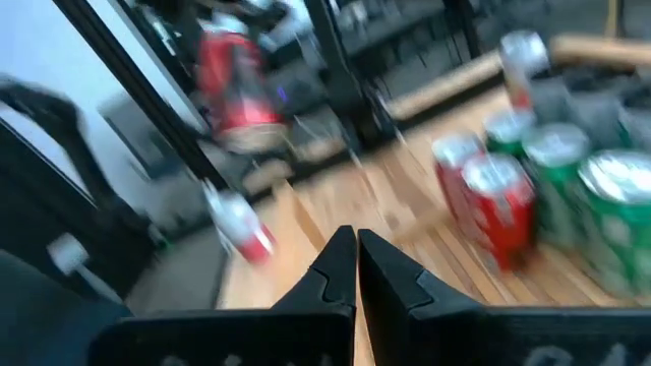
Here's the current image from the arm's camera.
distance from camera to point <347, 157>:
0.737 m
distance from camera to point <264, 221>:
0.705 m
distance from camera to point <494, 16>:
3.127 m
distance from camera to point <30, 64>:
2.403 m
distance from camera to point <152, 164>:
3.095 m
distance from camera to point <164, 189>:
3.466 m
